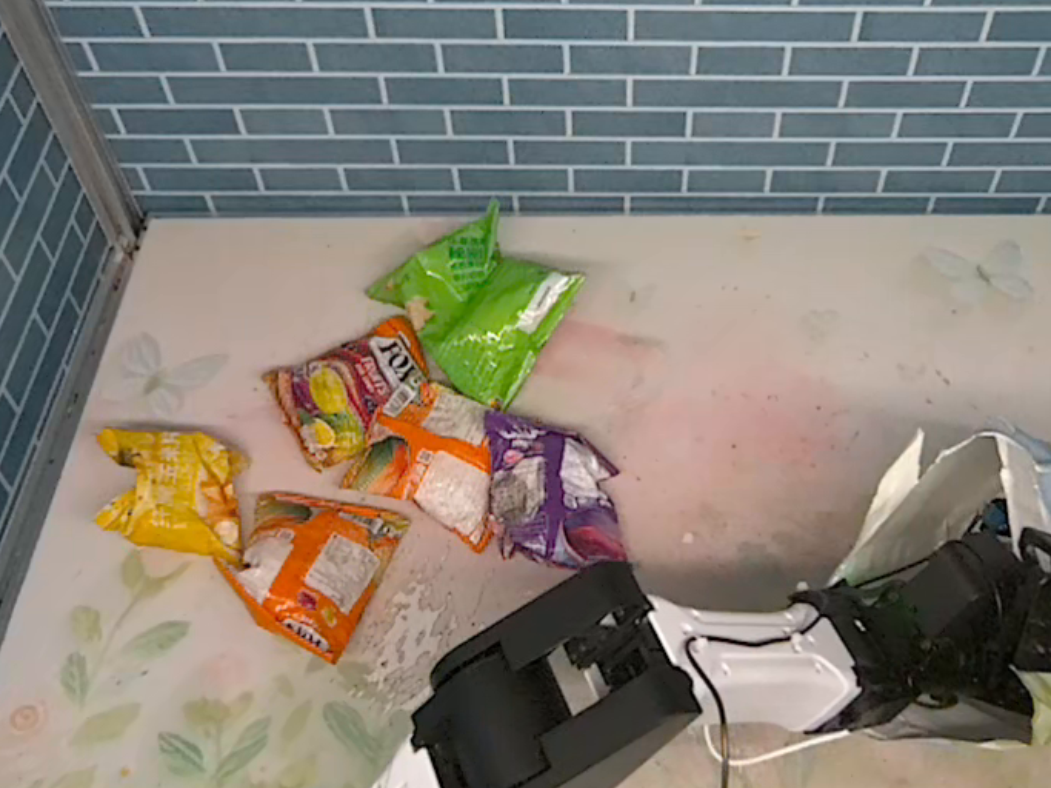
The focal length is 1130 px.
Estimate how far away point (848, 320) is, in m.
1.17
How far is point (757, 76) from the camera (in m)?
1.14
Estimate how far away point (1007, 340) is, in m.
1.15
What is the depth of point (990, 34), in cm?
110.9
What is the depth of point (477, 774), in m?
0.57
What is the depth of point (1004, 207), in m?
1.31
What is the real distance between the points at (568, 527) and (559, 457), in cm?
6.7
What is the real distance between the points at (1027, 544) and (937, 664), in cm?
10.8
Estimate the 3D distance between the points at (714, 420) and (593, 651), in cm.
49.8
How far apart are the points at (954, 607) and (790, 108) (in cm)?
60.9
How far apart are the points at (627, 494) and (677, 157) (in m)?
0.40
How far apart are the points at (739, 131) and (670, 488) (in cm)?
39.7
